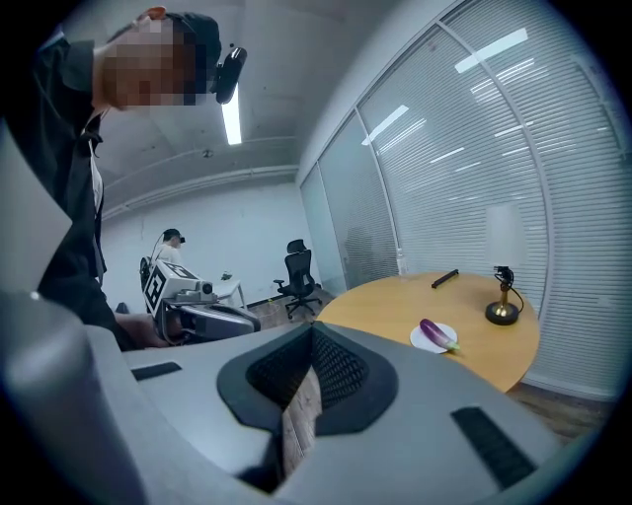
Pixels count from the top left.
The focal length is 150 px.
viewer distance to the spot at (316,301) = 103.5 inches
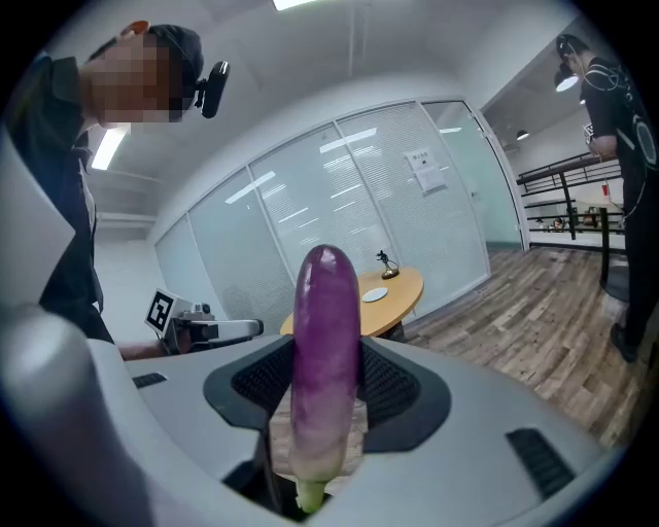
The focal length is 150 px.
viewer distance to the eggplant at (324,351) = 3.4 inches
